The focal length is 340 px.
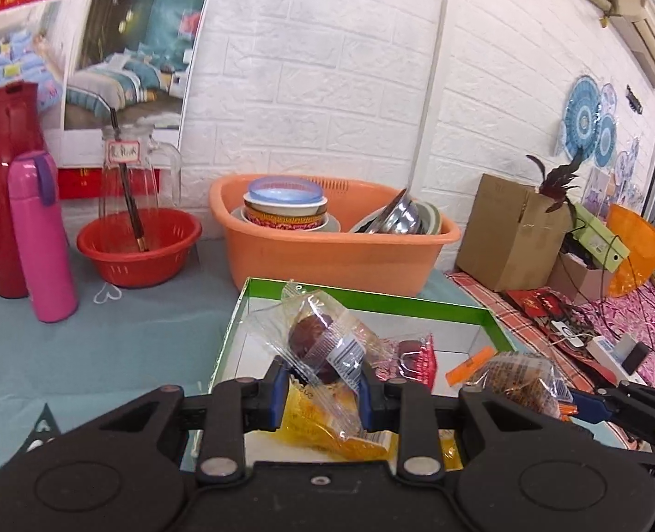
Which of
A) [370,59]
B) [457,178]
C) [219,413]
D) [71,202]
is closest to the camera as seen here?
[219,413]

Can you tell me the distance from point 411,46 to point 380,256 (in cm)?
43.5

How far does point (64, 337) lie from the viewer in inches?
11.58

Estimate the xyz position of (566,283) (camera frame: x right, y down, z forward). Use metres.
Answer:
(0.644, 0.038, 0.764)

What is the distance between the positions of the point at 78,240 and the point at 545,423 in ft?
1.62

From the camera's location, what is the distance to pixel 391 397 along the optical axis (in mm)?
99

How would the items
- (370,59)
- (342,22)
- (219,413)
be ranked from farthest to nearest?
(370,59) > (342,22) > (219,413)

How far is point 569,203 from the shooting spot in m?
0.64

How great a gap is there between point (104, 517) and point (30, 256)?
369 millimetres

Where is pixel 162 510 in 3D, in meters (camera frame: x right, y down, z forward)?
(-0.028, 0.041, 0.042)

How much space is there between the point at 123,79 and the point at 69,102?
89 millimetres

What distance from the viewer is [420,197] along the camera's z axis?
0.70 meters

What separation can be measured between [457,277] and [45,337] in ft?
2.59

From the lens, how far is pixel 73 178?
1.331 ft

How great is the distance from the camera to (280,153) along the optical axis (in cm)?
55.1

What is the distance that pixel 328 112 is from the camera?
21.54 inches

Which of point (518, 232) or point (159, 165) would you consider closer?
point (159, 165)

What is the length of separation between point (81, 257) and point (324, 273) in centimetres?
38.8

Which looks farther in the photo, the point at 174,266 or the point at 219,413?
the point at 174,266

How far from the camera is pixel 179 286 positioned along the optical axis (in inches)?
16.76

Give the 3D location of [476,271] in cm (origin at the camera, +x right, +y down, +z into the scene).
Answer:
(35.9, 1.1, 77.3)

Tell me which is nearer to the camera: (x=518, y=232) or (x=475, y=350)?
(x=475, y=350)

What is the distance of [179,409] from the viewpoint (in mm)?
81
